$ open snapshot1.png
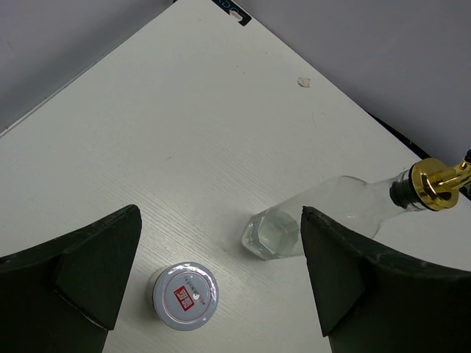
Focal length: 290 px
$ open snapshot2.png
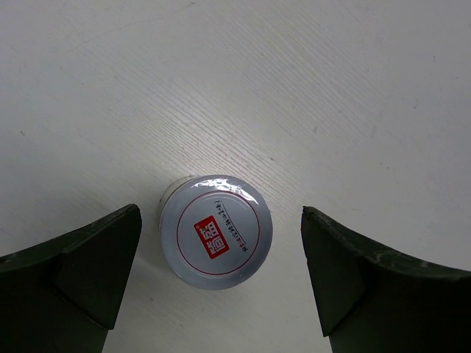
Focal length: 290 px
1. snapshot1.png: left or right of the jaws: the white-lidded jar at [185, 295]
left
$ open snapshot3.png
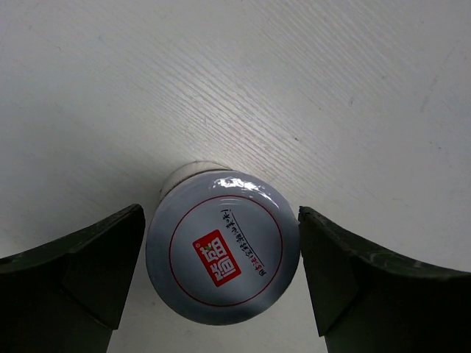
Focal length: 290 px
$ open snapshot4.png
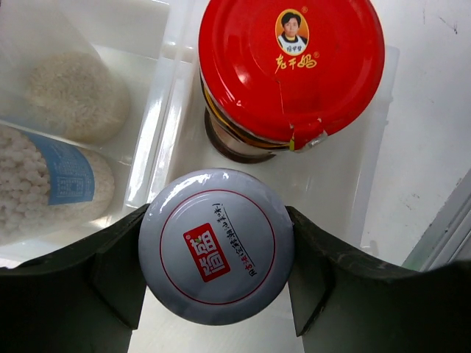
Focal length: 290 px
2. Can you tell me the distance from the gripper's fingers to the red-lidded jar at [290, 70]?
about 79 millimeters
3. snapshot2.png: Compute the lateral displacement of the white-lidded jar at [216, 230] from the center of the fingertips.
2 millimeters to the left
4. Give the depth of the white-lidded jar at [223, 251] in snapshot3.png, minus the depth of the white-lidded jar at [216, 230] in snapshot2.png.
-40 millimeters
